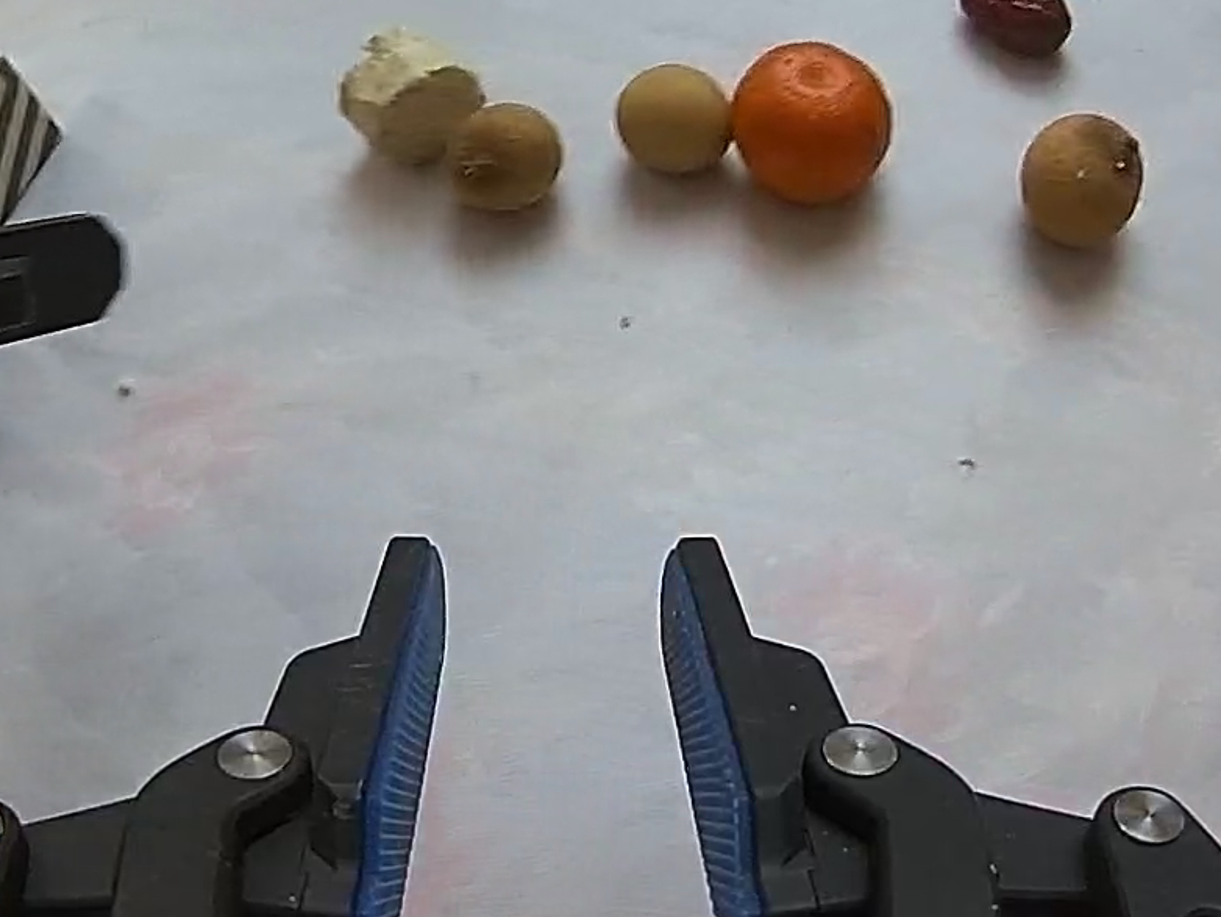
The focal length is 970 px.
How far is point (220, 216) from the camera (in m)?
0.236
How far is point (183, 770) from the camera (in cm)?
7.3
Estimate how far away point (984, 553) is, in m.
0.155
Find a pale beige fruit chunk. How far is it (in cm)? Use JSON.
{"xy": [402, 94], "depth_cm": 20.6}
